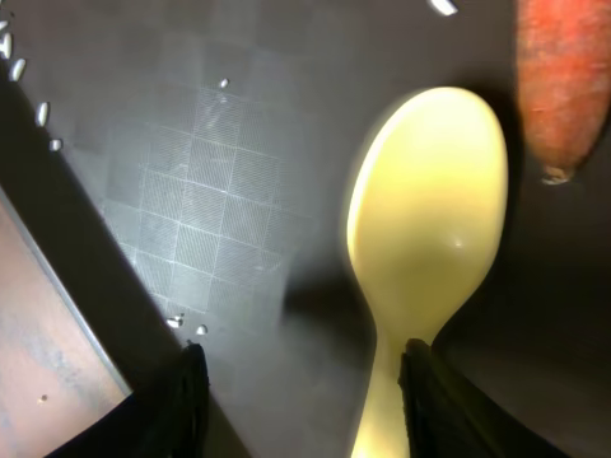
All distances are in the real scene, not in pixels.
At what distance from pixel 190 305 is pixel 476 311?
0.261 feet

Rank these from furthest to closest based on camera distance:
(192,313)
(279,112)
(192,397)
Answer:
1. (192,313)
2. (279,112)
3. (192,397)

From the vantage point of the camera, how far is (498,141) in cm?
8.8

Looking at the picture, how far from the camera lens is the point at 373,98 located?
98 millimetres

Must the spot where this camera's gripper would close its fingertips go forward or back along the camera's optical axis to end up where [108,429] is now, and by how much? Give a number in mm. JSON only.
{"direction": "back", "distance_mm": 36}

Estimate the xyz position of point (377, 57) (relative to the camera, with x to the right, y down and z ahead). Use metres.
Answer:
(0.017, -0.040, 0.095)

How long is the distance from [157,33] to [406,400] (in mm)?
108

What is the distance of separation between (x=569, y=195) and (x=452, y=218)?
1.02 inches

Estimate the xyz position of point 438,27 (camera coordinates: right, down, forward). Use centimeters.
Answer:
(2.9, -4.5, 9.1)

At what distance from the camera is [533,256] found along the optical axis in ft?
0.33

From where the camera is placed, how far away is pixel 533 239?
0.10m

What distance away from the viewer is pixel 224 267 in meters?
0.12

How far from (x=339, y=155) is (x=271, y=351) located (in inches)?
2.36

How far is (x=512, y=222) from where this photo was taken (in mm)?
98

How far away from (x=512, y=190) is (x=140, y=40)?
0.10 metres

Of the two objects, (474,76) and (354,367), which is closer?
(474,76)

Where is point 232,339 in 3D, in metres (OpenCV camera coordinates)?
(-0.022, 0.033, 0.123)

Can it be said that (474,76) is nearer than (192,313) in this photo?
Yes

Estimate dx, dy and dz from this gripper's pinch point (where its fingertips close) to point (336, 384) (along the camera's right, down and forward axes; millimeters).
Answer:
(11, 11, 24)

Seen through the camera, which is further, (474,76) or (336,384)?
(336,384)

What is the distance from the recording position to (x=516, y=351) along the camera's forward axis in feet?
0.34

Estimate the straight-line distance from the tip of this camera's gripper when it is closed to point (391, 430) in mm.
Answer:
32

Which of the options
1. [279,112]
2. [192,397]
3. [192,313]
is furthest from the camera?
[192,313]

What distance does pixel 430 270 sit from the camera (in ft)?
0.32

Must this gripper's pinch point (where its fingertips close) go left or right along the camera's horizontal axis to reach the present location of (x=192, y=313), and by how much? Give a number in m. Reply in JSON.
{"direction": "left", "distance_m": 0.032}

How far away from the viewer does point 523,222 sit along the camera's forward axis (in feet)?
0.32
